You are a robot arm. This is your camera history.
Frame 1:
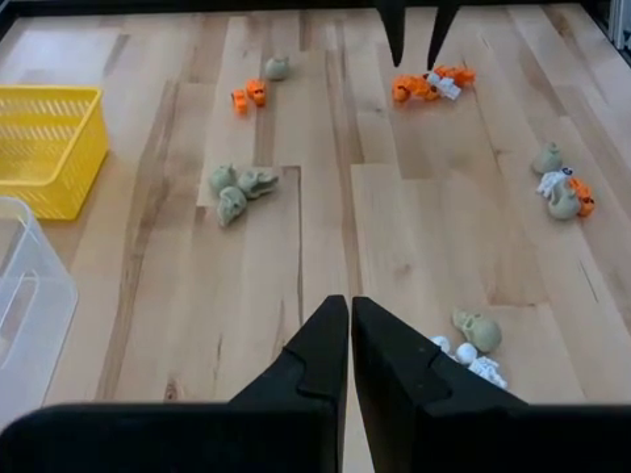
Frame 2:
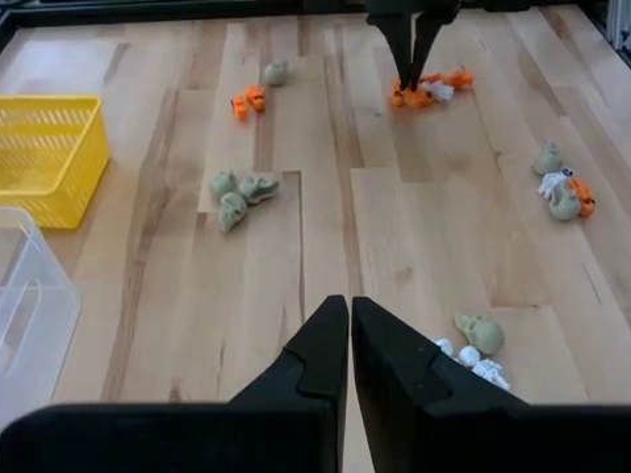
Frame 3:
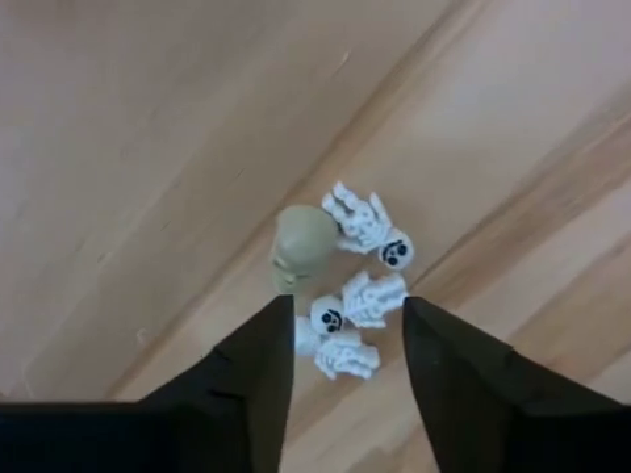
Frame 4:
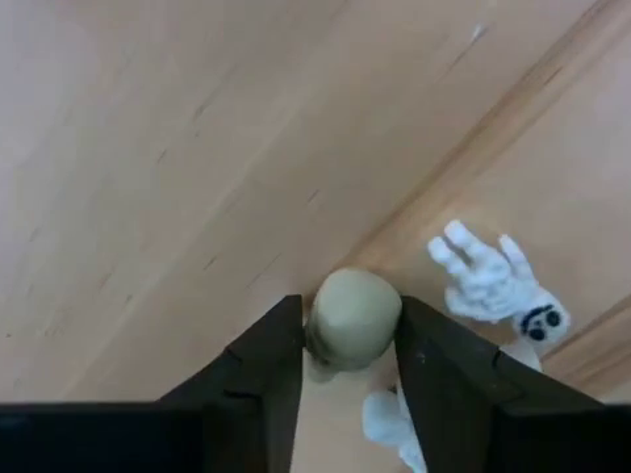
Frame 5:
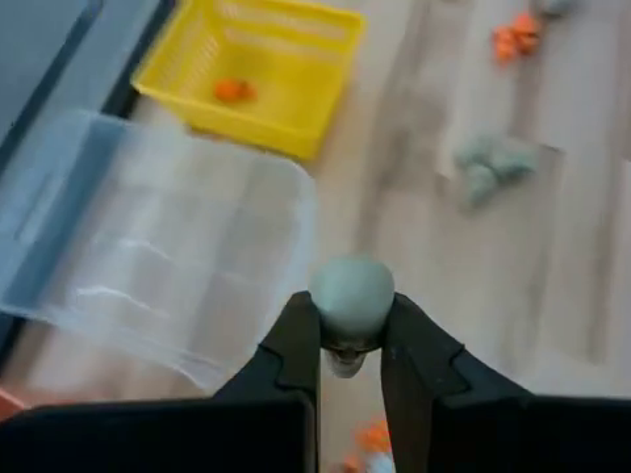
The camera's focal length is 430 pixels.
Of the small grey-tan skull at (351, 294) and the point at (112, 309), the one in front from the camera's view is the small grey-tan skull at (351, 294).
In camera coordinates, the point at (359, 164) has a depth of 0.343 m.
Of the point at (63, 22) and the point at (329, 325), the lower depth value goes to the point at (329, 325).
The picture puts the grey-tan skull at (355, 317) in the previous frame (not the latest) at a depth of 0.094 m.
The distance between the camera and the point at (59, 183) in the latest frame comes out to 0.314 m.
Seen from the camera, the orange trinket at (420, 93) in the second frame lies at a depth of 0.431 m.
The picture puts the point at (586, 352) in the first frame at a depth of 0.278 m.
